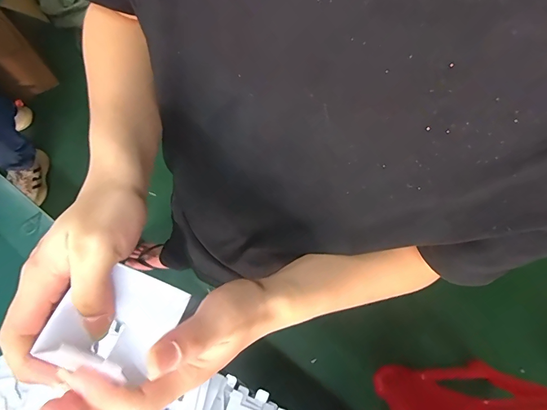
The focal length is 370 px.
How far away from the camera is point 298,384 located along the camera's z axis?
1180 mm

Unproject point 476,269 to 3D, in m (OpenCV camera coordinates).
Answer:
(0.164, 0.052, 0.295)

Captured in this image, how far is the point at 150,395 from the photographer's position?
0.218m

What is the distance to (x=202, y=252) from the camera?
0.511m

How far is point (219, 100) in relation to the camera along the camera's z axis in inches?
10.81

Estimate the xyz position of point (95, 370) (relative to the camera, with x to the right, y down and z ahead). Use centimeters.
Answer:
(-10.2, 9.6, 21.1)

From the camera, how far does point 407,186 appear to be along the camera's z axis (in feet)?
0.792

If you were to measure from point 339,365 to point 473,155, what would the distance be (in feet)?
3.956

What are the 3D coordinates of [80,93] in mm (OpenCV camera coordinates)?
(-884, -510, 1678)

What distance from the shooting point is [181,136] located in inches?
13.45

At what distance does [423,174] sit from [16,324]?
0.863 ft

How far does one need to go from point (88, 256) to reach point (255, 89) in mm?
150

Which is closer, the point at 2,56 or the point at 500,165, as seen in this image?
the point at 500,165

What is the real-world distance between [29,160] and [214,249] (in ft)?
4.012

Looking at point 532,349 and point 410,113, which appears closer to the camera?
point 410,113

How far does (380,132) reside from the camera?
21.9cm

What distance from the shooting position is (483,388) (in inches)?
38.72

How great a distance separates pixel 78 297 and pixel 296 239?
0.201 m

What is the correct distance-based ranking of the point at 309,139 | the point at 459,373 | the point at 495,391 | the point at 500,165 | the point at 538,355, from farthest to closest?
the point at 538,355
the point at 459,373
the point at 495,391
the point at 309,139
the point at 500,165

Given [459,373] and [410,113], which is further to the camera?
[459,373]

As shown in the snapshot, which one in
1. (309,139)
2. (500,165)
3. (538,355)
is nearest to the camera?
(500,165)

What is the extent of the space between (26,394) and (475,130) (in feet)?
1.921

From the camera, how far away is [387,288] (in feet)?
1.207
